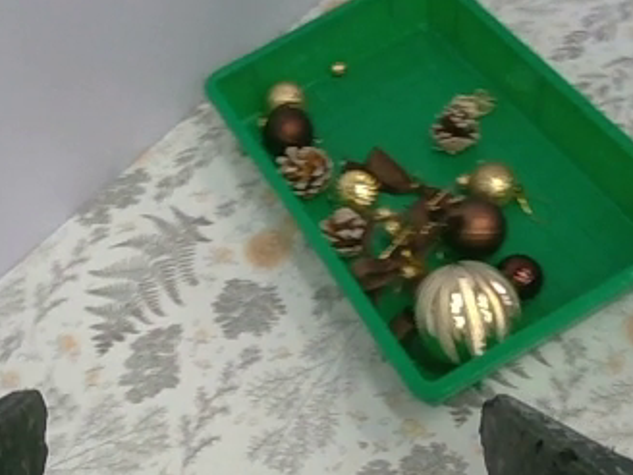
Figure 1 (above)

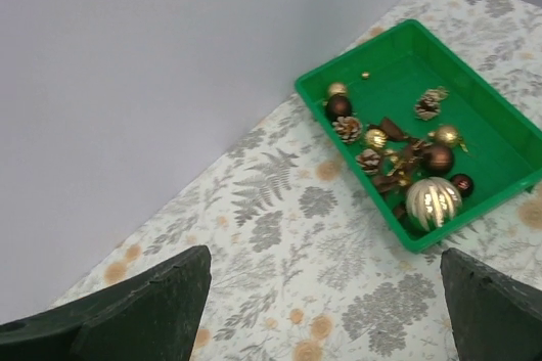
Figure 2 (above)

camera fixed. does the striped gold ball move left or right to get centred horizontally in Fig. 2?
left
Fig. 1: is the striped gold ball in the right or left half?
right
